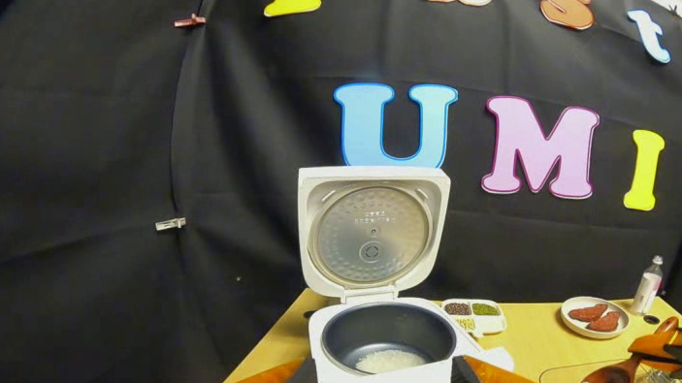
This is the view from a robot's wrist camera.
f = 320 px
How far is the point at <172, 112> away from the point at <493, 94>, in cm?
93.8
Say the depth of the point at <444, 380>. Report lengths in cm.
25.8
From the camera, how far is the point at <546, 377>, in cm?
37.6
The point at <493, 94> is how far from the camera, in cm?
74.8
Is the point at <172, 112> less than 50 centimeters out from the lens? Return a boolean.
false
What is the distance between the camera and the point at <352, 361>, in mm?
452
